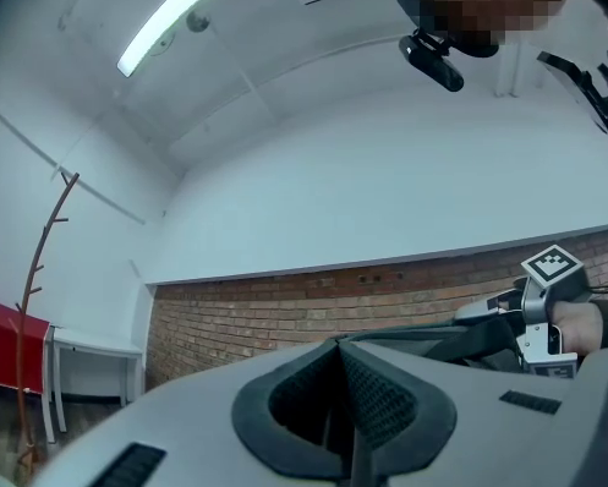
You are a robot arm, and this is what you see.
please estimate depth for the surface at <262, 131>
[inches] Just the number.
77.4
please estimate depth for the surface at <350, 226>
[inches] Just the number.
37.1
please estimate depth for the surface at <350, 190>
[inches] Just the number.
41.1
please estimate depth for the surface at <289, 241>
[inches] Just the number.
42.8
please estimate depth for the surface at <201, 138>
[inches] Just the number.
84.0
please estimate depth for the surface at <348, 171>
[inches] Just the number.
44.0
